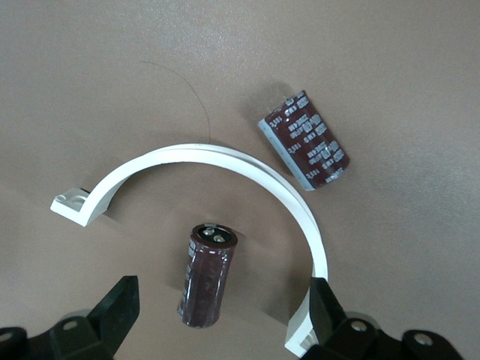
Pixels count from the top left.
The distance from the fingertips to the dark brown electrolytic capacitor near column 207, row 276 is 16 millimetres.
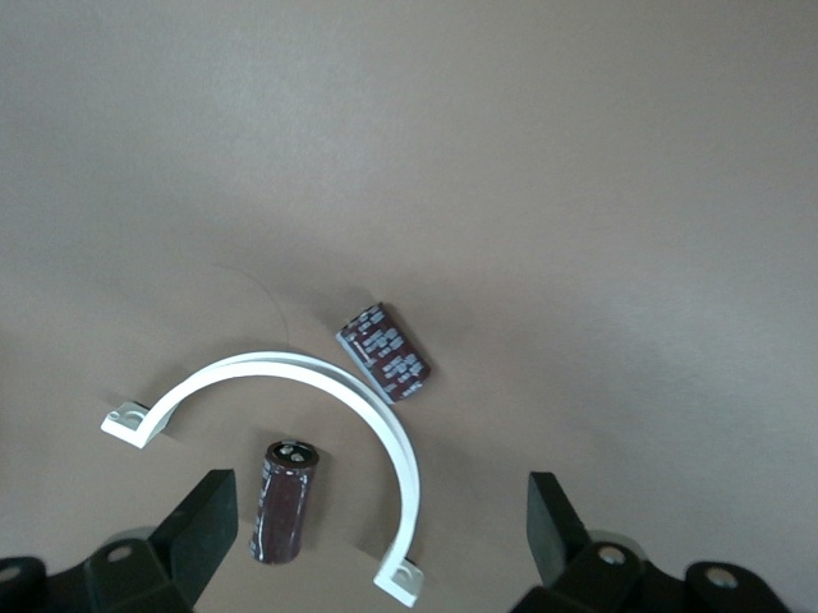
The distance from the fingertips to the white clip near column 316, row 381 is 103 millimetres.
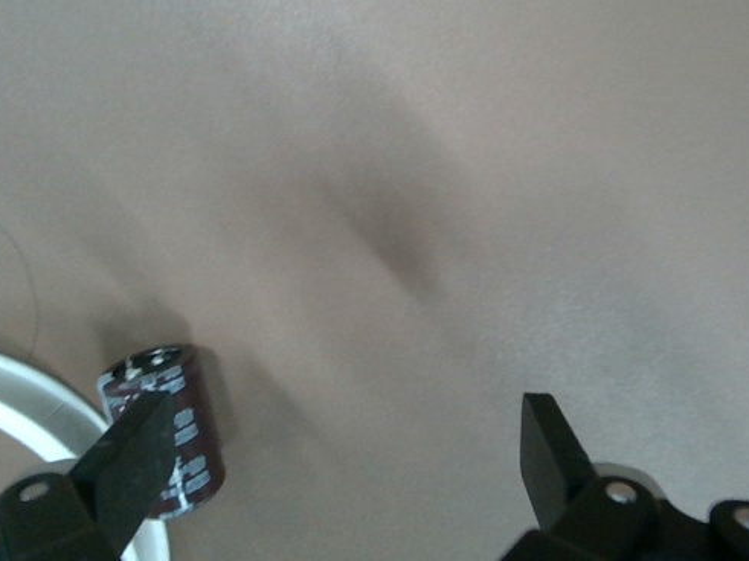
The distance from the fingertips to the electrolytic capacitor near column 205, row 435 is 52 millimetres.
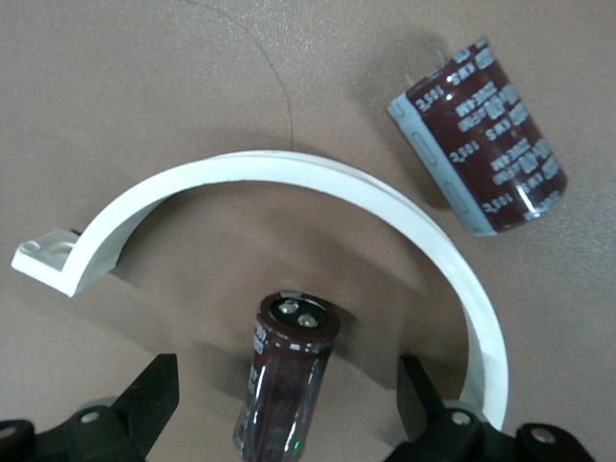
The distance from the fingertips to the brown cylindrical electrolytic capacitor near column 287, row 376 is 42 millimetres.
